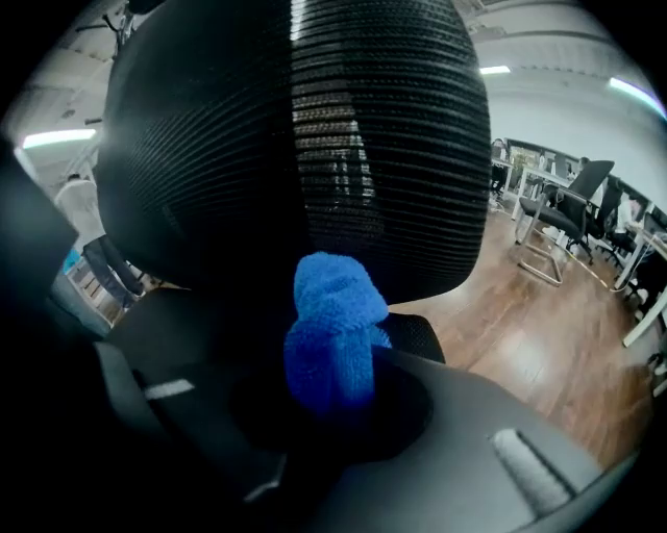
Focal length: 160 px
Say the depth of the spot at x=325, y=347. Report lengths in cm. 6.6 cm.
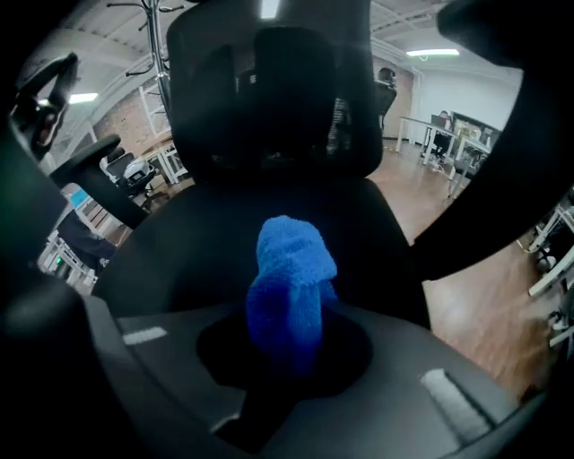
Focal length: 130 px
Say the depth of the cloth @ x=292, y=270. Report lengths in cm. 6.7 cm.
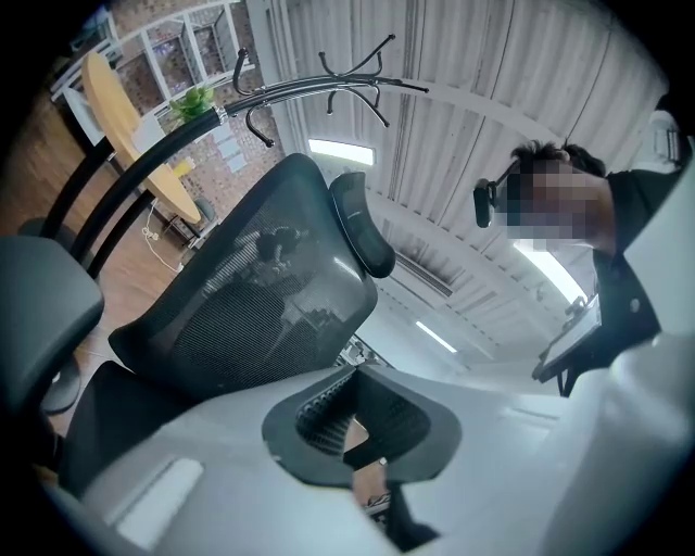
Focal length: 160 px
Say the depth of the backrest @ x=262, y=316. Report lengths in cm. 27.1 cm.
